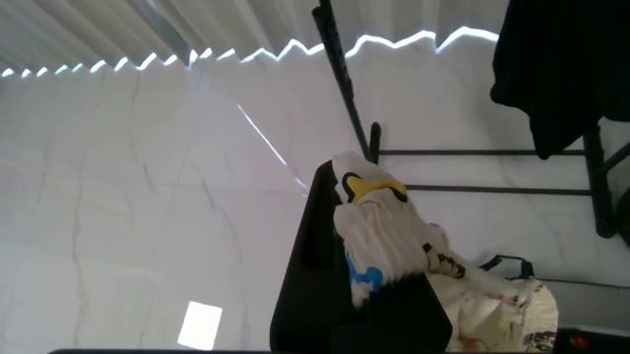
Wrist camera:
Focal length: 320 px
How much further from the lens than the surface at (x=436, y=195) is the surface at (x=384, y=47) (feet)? by 0.9 feet
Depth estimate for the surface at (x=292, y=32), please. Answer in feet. About 4.9 feet.
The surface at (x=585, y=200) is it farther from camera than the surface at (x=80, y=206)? No
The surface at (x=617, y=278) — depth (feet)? Somewhere near 3.0 feet.
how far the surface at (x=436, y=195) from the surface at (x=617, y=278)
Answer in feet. 1.8 feet
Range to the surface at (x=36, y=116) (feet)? Somewhere near 6.3 feet.
